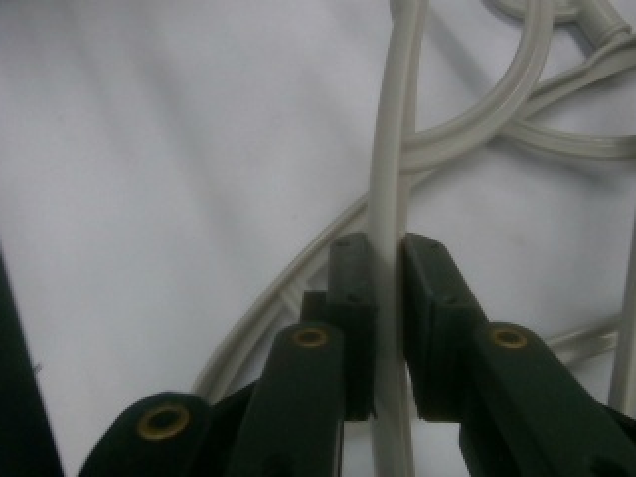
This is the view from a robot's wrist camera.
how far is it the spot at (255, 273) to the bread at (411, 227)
I'd need a view that shows the bread, and this one doesn't.
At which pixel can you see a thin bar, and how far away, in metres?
(390, 199), 0.101 m
